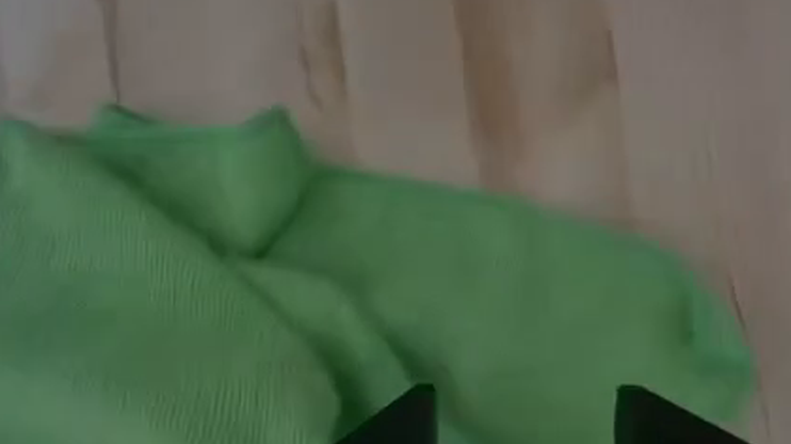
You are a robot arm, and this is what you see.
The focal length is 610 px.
(1) Tool tip moves 10 centimeters along its heading. Still short of the green towel at (253, 326) afterwards? True or false?
Solution: false
(2) how far left-right is the green towel at (253, 326) relative to the hand
Use centimeters. Roughly is fine.
Solution: left: 8 centimeters
